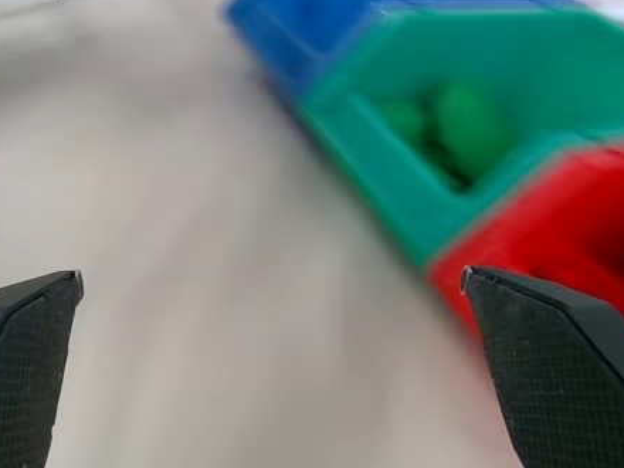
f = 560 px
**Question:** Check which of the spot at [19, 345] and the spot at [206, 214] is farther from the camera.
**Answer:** The spot at [206, 214].

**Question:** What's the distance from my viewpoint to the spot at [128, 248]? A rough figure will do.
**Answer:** Approximately 245 mm.

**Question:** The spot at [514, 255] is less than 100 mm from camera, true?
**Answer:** Nope.

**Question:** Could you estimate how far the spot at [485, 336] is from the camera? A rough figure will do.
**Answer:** Approximately 101 mm.

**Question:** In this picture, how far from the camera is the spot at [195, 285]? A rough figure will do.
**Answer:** Approximately 235 mm.

